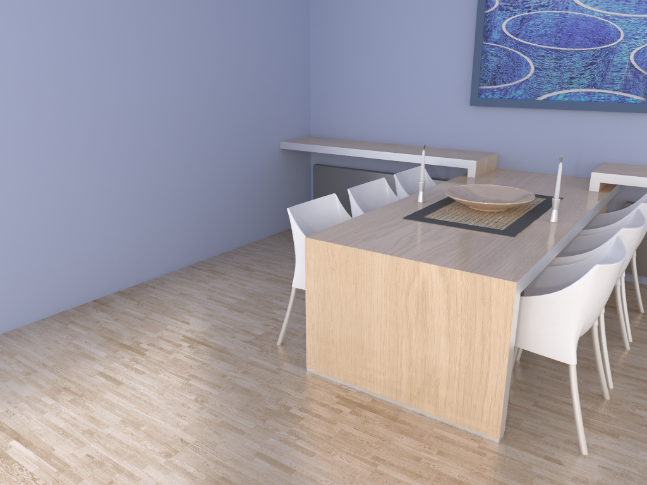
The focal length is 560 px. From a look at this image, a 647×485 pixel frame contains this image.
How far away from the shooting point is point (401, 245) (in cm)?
254

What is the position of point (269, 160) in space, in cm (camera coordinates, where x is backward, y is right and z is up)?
(-495, -48, 73)

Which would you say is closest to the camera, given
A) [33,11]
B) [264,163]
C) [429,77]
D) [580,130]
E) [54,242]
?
[33,11]

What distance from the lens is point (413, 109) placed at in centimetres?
470

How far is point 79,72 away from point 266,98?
172 centimetres

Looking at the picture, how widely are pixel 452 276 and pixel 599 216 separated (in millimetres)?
1798

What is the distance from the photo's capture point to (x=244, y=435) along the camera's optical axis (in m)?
2.38

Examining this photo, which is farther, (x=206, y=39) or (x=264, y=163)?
(x=264, y=163)

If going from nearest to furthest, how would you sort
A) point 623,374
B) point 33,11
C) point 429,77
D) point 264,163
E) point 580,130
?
point 623,374, point 33,11, point 580,130, point 429,77, point 264,163

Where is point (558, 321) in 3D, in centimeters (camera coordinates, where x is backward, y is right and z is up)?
(-221, 93, -31)

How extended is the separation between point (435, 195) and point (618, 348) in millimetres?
1350

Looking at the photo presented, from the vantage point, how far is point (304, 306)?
364 centimetres

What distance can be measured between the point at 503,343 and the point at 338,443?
79 centimetres

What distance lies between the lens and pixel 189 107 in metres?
4.12

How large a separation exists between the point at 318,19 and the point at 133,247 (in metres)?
2.64

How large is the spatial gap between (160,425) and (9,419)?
0.68 meters

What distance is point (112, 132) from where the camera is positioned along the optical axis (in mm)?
3642

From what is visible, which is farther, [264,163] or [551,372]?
[264,163]

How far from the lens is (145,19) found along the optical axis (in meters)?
3.69

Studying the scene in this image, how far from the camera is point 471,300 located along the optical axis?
7.34ft

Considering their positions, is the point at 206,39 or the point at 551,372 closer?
the point at 551,372

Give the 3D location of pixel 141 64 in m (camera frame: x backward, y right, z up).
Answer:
(-3.73, -1.21, 1.18)

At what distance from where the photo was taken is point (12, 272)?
3271mm
